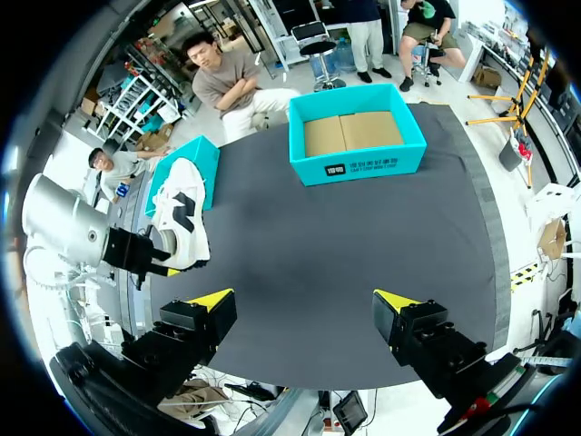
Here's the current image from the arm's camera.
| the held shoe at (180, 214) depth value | 14 inches |
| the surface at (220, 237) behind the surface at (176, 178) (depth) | 11 inches |
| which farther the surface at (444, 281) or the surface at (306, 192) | the surface at (306, 192) |
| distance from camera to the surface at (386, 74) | 63 inches |
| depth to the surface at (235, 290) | 23 inches |
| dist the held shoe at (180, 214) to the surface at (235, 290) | 13 inches |
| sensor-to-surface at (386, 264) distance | 19 inches |
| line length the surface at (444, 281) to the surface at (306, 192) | 20 inches |
